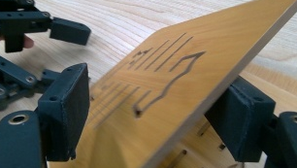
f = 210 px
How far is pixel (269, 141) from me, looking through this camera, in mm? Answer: 73 mm
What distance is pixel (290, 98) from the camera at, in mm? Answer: 154 mm
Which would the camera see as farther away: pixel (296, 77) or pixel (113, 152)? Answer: pixel (296, 77)
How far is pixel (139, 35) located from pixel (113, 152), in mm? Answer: 169 mm
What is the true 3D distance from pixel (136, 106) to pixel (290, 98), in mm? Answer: 118 mm
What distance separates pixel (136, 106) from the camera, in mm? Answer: 97 mm
